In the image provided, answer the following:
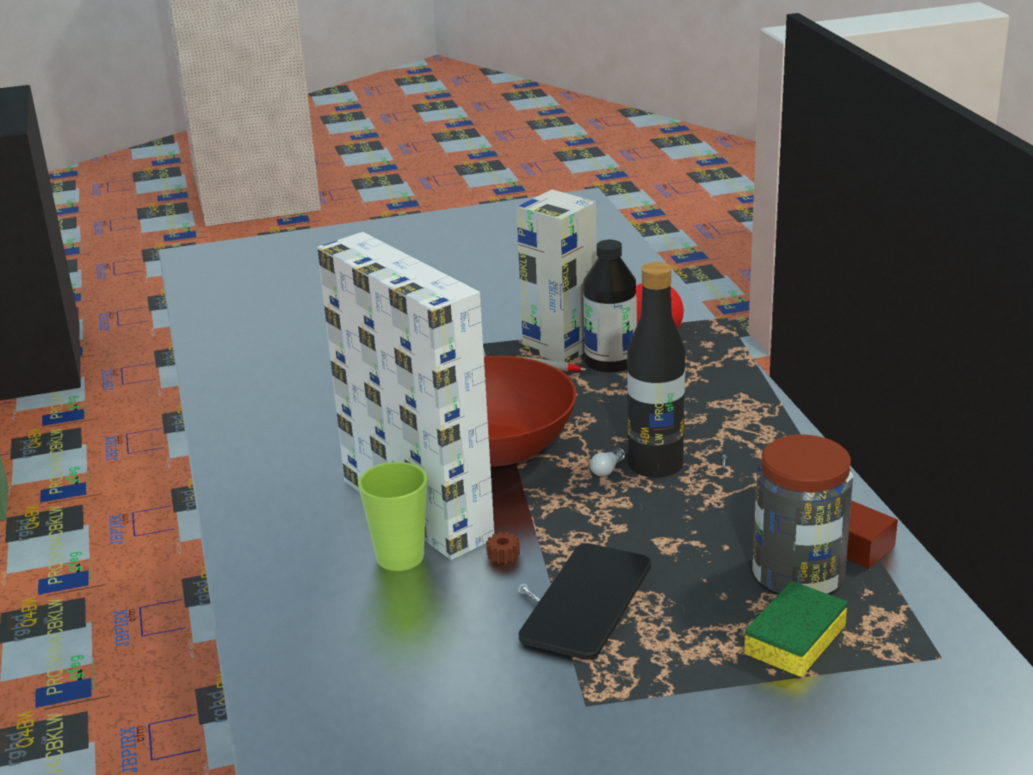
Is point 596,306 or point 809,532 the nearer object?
point 809,532

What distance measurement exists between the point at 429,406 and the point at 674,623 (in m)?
0.302

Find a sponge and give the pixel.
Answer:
(795, 628)

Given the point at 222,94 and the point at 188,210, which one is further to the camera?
the point at 188,210

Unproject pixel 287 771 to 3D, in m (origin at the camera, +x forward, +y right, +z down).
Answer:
(1.198, -0.187, 0.314)

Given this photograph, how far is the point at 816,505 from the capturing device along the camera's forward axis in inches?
51.64

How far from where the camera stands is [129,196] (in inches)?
178.22

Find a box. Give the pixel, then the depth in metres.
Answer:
[554, 272], 1.740 metres

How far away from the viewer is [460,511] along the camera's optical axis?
1.430 metres

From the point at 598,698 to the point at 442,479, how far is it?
10.61 inches

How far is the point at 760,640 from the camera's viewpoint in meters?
1.282

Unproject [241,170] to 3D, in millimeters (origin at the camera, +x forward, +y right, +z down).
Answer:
(4233, -794, -625)

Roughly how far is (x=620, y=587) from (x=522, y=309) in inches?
20.32

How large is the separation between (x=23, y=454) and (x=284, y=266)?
136.7cm

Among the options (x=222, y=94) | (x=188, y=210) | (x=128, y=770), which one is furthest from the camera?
(x=188, y=210)

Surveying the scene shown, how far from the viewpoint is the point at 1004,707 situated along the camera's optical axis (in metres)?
1.229

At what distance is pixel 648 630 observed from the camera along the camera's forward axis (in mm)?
1337

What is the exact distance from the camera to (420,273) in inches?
54.37

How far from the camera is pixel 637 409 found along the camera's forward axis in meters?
1.531
